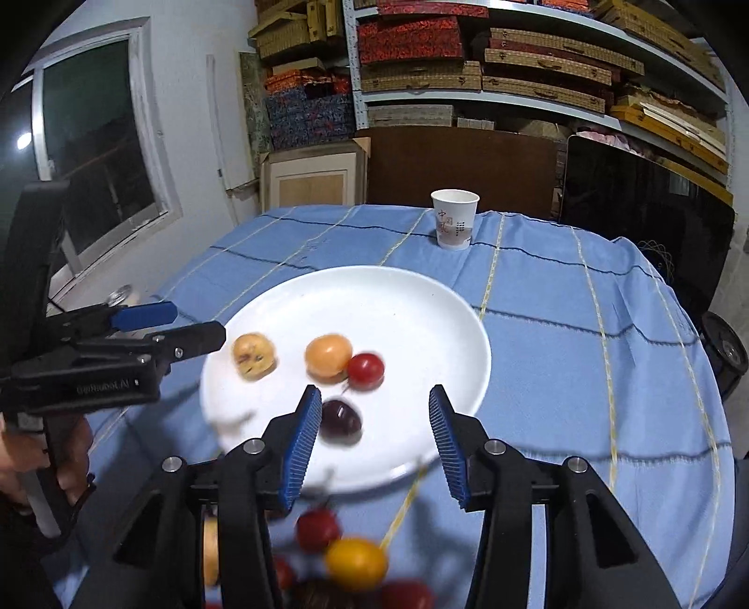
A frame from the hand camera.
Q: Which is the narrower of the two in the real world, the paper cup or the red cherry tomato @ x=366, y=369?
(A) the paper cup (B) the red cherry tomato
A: B
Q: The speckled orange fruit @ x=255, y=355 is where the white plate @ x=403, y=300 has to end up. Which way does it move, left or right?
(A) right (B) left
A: B
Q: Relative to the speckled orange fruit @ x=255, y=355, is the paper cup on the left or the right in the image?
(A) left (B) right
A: B
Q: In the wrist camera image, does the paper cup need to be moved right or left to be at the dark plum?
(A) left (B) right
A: A
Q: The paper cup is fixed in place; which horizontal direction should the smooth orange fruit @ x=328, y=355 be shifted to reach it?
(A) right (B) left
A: A
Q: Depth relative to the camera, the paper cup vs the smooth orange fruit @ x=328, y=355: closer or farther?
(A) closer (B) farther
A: B
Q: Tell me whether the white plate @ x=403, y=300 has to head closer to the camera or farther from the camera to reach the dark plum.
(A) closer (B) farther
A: A
